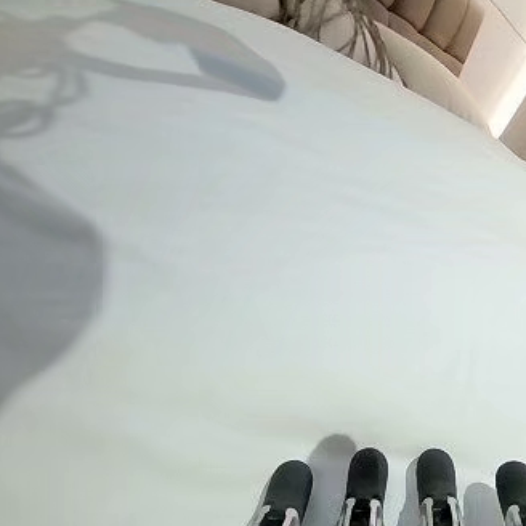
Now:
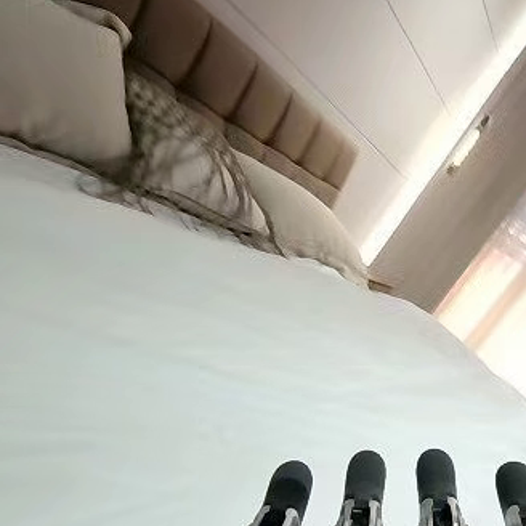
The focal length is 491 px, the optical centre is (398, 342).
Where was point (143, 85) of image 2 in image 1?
out of view
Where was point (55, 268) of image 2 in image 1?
[297, 63]
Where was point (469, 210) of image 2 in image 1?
out of view
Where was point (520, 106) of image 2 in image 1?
out of view
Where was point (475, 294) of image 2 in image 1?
out of view
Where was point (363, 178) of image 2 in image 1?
[483, 49]
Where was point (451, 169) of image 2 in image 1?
out of view
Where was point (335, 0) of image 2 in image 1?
out of view
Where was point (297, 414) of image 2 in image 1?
out of view
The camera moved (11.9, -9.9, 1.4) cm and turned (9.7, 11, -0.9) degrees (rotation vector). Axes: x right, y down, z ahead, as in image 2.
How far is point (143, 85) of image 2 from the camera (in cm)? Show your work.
Same point in image 1: out of view, so can't triangulate
Depth by eye ≈ 106.8 cm
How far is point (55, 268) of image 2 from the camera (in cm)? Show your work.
Same point in image 1: (297, 63)
Lens distortion: small
Without the rotation = (297, 63) rotated by (-9.7, -11, 0.9) degrees = (209, 150)
Disparity in x = 209 − 55 = 154 px
Pixels from centre = 209 − 398 = -189 px
Depth = (focal length × move right − pixels from centre × move ahead) / disparity = (491 × 11.9 − (-189) × 1.4) / 154 = (5842.9 − (-264.6)) / 154 = 6107.5 / 154 = 39.7 cm
